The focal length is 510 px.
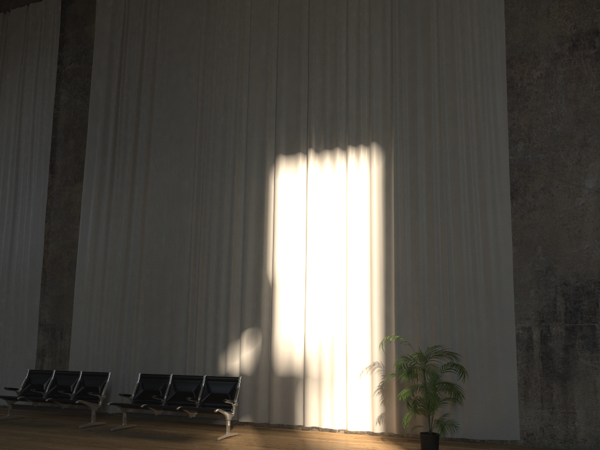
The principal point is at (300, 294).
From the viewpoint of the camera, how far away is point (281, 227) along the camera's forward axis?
8.36 metres

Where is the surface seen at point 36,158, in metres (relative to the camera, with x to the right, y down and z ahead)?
(-5.44, -2.81, 10.61)

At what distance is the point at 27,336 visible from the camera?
33.3ft

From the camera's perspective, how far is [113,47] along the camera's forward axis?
33.5 ft

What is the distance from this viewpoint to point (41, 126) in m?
10.7

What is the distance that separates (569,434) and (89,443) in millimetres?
6164

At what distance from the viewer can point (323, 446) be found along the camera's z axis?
6595mm

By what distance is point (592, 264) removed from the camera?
683 centimetres

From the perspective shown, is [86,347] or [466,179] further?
[86,347]

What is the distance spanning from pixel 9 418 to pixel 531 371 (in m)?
8.33

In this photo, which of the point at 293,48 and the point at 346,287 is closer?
the point at 346,287

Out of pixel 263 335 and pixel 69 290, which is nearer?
pixel 263 335

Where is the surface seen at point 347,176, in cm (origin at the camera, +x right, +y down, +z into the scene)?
(74, -185, 806)

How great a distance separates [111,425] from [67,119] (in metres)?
6.46

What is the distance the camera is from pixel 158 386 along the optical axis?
7.97m

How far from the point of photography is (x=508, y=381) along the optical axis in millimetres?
6903

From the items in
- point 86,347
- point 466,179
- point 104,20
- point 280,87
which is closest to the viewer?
point 466,179

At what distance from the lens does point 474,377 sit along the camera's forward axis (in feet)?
23.1

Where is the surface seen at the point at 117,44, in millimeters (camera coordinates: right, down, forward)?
(-3591, -4915, 10132)

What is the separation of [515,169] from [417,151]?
4.63 feet

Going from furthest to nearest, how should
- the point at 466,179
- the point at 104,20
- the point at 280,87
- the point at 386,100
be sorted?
the point at 104,20, the point at 280,87, the point at 386,100, the point at 466,179

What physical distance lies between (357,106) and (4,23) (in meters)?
8.83

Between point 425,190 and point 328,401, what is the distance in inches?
136
